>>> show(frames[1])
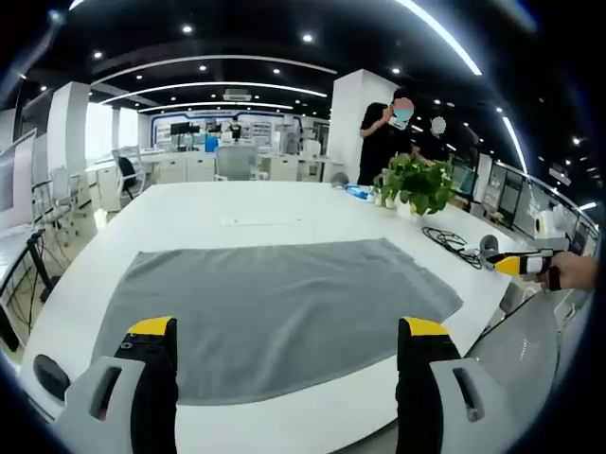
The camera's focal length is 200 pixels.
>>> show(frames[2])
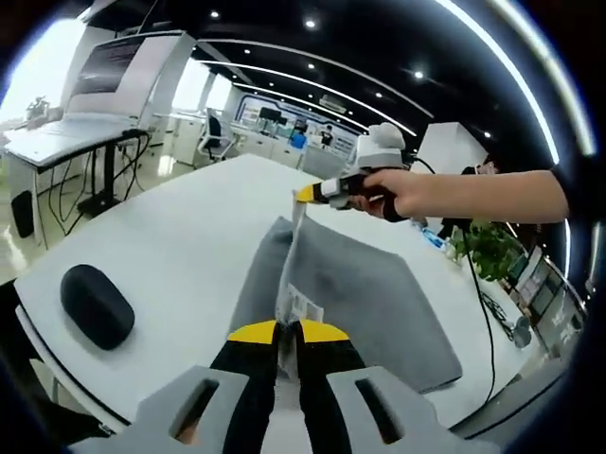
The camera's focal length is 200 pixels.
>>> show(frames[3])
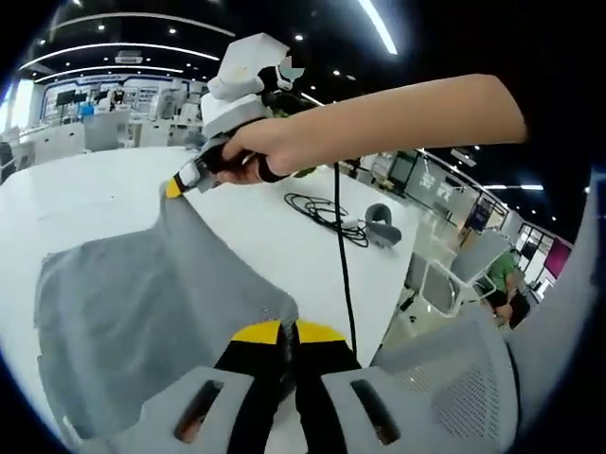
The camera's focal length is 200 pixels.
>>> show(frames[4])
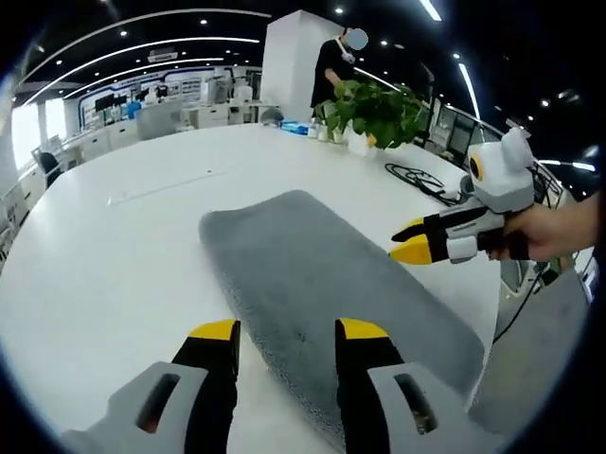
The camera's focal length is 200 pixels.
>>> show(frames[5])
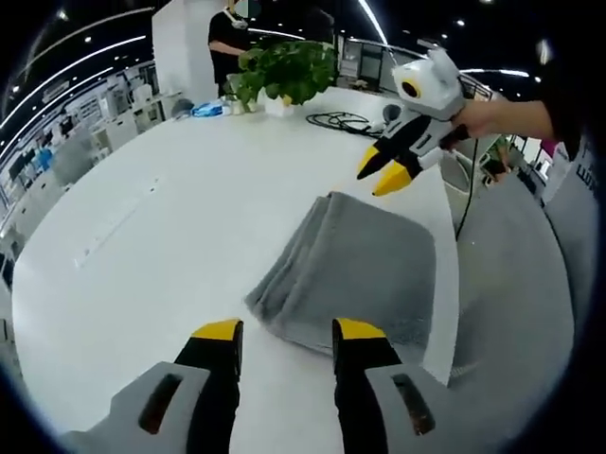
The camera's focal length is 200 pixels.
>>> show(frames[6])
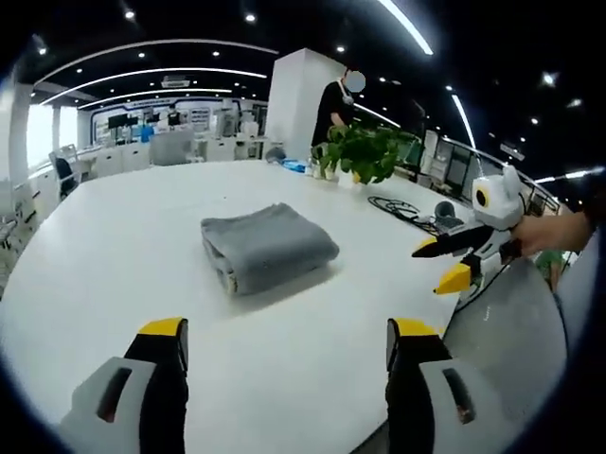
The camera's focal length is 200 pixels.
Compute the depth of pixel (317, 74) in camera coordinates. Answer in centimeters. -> 270.2 centimeters
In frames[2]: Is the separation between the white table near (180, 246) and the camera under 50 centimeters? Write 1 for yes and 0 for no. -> 1
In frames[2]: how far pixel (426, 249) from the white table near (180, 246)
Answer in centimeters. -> 90.9 centimeters
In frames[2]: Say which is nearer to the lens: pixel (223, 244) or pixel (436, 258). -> pixel (223, 244)
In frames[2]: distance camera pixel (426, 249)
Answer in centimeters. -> 76.0 centimeters
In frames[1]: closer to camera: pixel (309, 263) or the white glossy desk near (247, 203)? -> pixel (309, 263)
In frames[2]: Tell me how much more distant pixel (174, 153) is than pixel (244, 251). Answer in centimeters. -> 254.9 centimeters
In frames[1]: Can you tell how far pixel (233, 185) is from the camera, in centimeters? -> 100.5 centimeters
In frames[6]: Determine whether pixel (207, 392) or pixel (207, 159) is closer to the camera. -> pixel (207, 392)
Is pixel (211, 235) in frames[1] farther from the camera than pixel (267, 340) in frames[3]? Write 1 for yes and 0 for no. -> 1
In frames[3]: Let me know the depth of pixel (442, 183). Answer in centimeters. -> 446.8 centimeters
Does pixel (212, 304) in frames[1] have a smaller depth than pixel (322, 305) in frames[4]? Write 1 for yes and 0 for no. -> 0
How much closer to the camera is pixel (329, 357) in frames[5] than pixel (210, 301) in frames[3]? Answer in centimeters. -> 4.1 centimeters
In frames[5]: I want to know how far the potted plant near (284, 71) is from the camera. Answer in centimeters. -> 48.8 centimeters
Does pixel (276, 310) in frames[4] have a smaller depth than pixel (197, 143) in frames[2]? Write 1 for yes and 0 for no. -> 1
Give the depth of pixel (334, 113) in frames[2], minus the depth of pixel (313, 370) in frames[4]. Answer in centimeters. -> 506.9 centimeters
